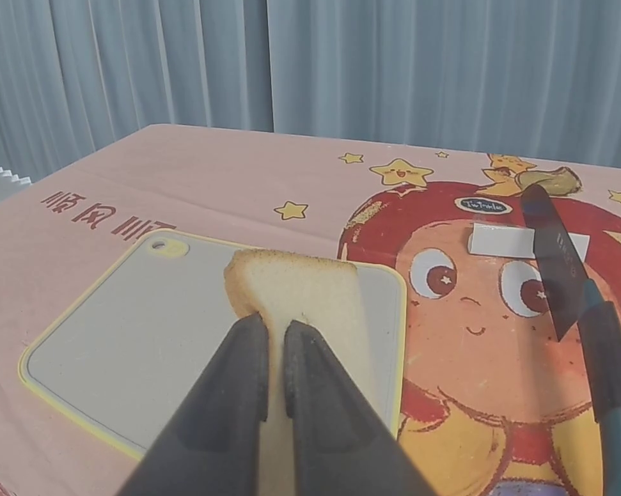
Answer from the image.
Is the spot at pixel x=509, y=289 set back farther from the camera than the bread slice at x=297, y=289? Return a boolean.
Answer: true
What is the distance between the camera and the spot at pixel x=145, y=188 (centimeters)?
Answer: 41.5 cm
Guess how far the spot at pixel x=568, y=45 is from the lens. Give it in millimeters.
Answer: 673 mm
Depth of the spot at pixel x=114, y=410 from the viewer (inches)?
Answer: 7.4 in
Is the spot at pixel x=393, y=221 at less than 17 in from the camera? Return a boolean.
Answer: true
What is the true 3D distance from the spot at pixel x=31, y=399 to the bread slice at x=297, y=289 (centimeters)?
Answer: 22.2 cm
